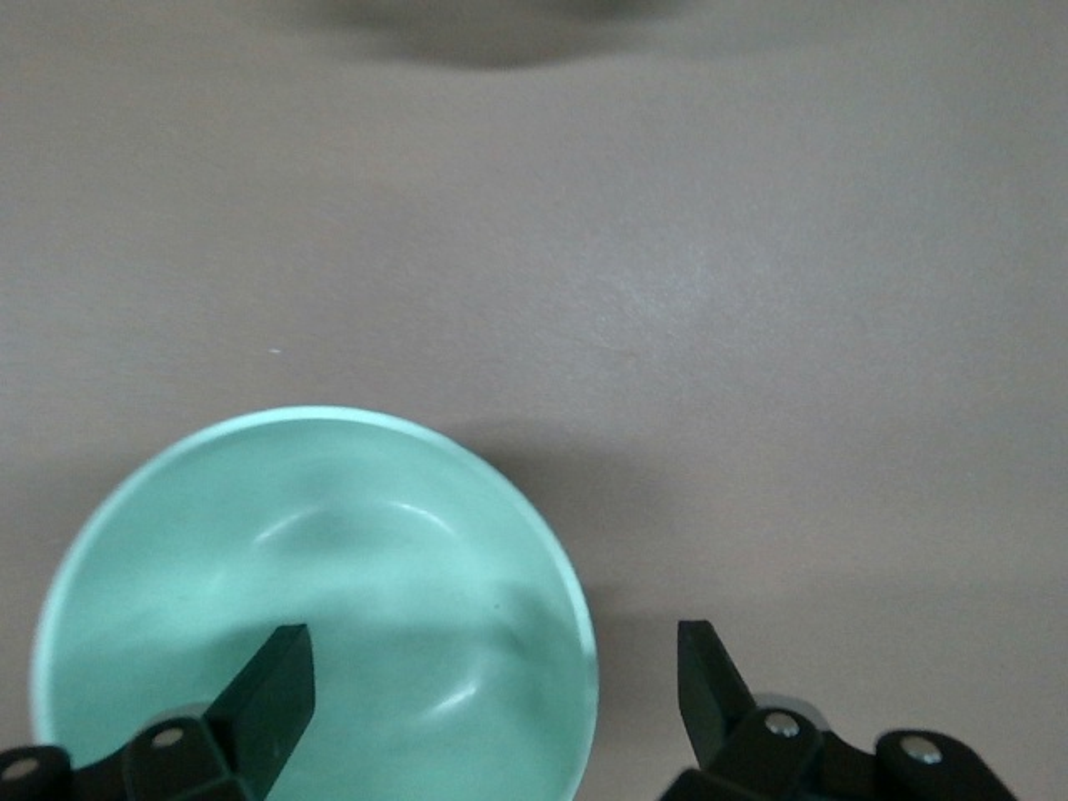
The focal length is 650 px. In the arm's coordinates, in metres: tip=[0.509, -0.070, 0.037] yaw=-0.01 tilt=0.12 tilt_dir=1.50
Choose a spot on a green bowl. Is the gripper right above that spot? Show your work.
Green bowl: pixel (351, 524)
Spot straight below the gripper: (497, 622)
Gap right in the picture ≈ -0.039 m
Gap up in the picture ≈ 0.027 m
Picture right, in the arm's axes = (cos(yaw), sin(yaw)) = (cos(-0.01), sin(-0.01)) = (1.000, -0.010)
Picture up, in the arm's axes = (-sin(yaw), cos(yaw)) = (0.010, 1.000)
Move = gap right · picture right + gap up · picture up = -0.039 · (1.000, -0.010) + 0.027 · (0.010, 1.000) = (-0.039, 0.027) m
Target = tip + move = (0.509, -0.070) + (-0.039, 0.027) = (0.470, -0.043) m
Length of the move = √((-0.039)² + 0.027²) = 0.047 m
Lined up (within 0.02 m)? 0.047 ≥ 0.02, so no
